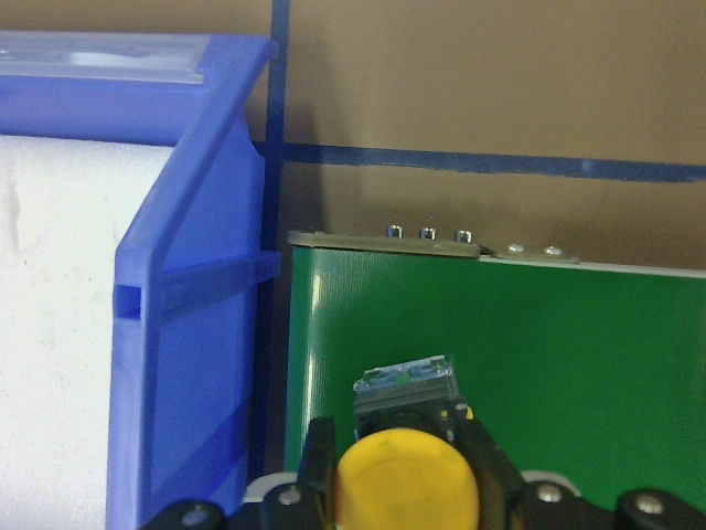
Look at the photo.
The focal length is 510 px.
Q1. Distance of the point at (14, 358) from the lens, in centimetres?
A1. 28.6 cm

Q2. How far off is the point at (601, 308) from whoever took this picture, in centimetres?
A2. 19.9 cm

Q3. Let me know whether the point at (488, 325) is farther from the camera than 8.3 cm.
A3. Yes

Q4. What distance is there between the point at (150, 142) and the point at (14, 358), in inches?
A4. 5.7 in

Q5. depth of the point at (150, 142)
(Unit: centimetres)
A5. 26.4 cm

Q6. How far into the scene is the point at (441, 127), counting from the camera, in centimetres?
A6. 27.0 cm

